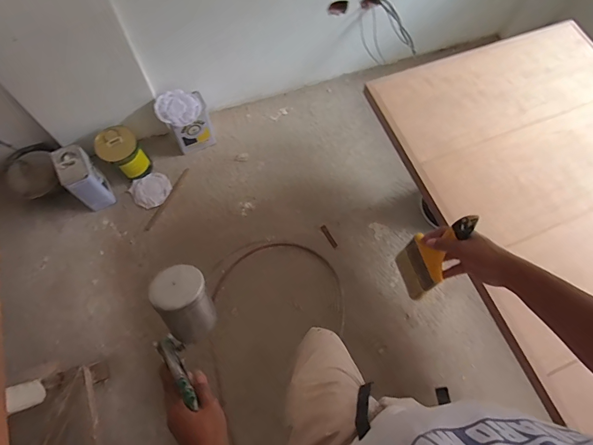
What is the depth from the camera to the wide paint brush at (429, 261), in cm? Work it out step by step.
Edges: (478, 216), (408, 294)
Actual size parallel to the image plane ≈ 18.8 cm
Size in pixels = √((478 − 408)² + (294 − 216)²) = 105 px
Focal length ≈ 370 px
Distance from the camera = focal length × actual size / size in pixels = 370 × 18.8 / 105 = 66.2 cm
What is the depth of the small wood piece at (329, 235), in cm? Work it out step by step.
Edges: (321, 225), (336, 248)
Actual size parallel to the image plane ≈ 11.9 cm
Size in pixels = √((336 − 321)² + (248 − 225)²) = 27 px
Distance from the camera = focal length × actual size / size in pixels = 370 × 11.9 / 27 = 163.1 cm
